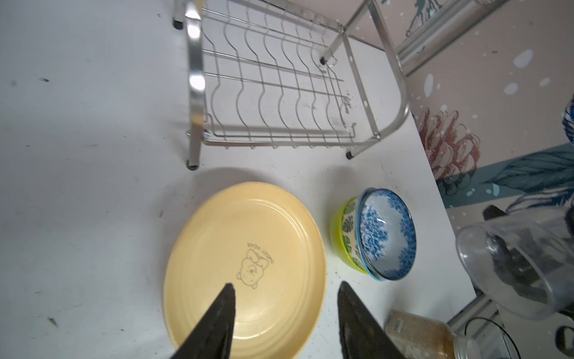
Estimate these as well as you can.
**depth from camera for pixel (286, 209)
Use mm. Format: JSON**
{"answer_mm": 288}

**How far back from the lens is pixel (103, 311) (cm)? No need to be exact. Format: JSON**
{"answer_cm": 20}

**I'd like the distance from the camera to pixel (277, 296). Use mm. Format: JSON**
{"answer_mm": 262}

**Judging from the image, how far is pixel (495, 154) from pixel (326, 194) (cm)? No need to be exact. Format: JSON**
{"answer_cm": 50}

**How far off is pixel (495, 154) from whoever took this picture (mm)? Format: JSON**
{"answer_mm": 521}

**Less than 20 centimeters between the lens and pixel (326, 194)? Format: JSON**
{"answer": false}

